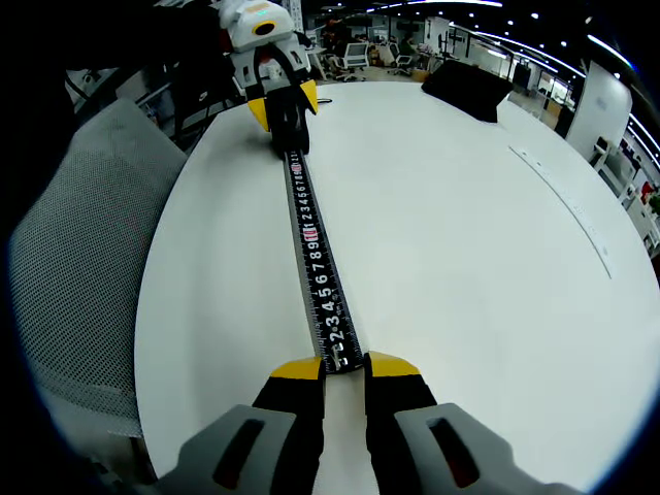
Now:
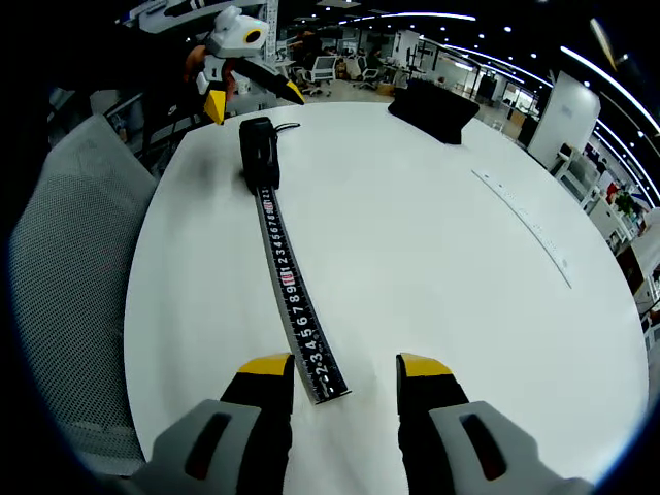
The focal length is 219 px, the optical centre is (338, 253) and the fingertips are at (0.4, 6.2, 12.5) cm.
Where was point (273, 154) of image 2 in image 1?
[301, 118]
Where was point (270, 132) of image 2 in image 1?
[297, 99]
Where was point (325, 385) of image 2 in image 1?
[338, 354]
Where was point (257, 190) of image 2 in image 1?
[285, 155]
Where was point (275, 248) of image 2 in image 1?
[302, 213]
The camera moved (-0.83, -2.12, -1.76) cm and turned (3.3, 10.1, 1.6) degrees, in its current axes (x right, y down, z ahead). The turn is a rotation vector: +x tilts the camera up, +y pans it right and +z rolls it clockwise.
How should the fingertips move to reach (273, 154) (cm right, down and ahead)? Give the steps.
Match in image 1: (301, 118)
Lens distortion: too large to triangulate
Estimated depth ≈ 23.8 cm
Right of the camera ≈ -7.9 cm
Down from the camera ≈ -12.1 cm
From the fingertips = (right, down, depth) − fingertips = (-7.9, -12.1, 23.8) − (0.4, 6.2, 12.5) = (-8.3, -18.3, 11.3) cm
Between the fingers? no
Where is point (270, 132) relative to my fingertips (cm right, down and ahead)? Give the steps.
Match in image 1: (297, 99)
Lens distortion: too large to triangulate
Estimated depth ≈ 22.5 cm
Right of the camera ≈ -8.1 cm
Down from the camera ≈ -14.5 cm
From the fingertips = (right, down, depth) − fingertips = (-8.1, -14.5, 22.5) − (0.4, 6.2, 12.5) = (-8.5, -20.7, 10.0) cm
Between the fingers? no
